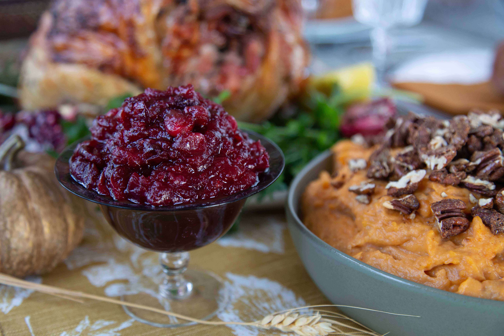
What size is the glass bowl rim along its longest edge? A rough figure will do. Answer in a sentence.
The actual length of the glass bowl rim is close to 10 cm.
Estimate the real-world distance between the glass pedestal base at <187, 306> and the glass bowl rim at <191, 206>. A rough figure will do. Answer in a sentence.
The distance from the glass pedestal base at <187, 306> to the glass bowl rim at <191, 206> is 8 cm.
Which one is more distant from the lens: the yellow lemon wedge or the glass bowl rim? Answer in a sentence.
Ranking the yellow lemon wedge and the glass bowl rim by depth, the farther comes out as the yellow lemon wedge.
